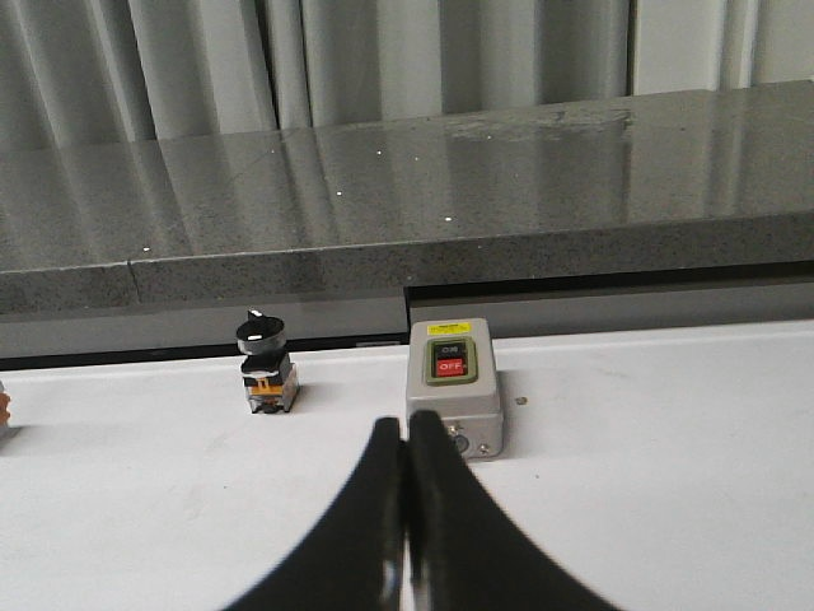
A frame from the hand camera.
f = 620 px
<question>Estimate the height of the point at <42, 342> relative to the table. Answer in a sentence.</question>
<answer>Measured up from the table, the point at <42, 342> is at 2.1 cm.</answer>
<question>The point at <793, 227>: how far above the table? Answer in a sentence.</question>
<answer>The point at <793, 227> is 8.4 cm above the table.</answer>
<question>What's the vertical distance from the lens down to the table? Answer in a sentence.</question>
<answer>The camera is 26.3 cm above the table.</answer>
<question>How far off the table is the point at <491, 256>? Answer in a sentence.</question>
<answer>Measured up from the table, the point at <491, 256> is at 7.8 cm.</answer>
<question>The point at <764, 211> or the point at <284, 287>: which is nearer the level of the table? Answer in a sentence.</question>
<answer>The one that's lower is the point at <284, 287>.</answer>
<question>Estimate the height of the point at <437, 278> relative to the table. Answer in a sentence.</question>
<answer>Measured up from the table, the point at <437, 278> is at 6.2 cm.</answer>
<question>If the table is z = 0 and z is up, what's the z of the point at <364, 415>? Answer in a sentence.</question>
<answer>The point at <364, 415> is 0.0 cm above the table.</answer>
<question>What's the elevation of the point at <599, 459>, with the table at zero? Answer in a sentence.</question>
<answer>Measured up from the table, the point at <599, 459> is at 0.0 cm.</answer>
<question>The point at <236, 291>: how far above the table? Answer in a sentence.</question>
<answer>Measured up from the table, the point at <236, 291> is at 6.4 cm.</answer>
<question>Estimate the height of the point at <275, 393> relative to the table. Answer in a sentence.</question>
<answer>Relative to the table, the height of the point at <275, 393> is 1.8 cm.</answer>
